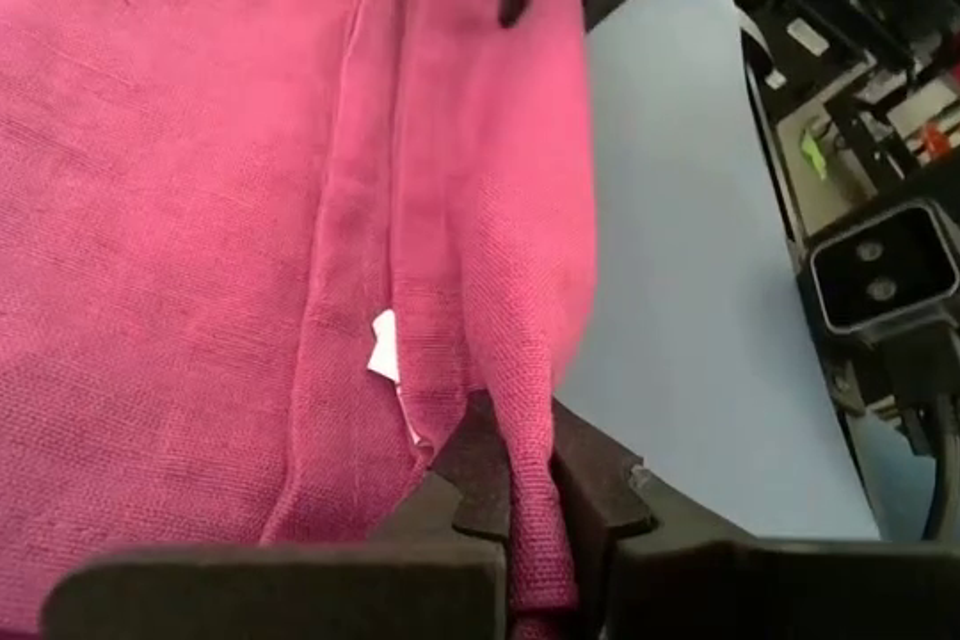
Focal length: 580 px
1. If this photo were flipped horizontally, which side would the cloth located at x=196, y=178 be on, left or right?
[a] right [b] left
[a]
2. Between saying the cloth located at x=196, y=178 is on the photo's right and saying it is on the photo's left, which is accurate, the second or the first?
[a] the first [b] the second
[b]
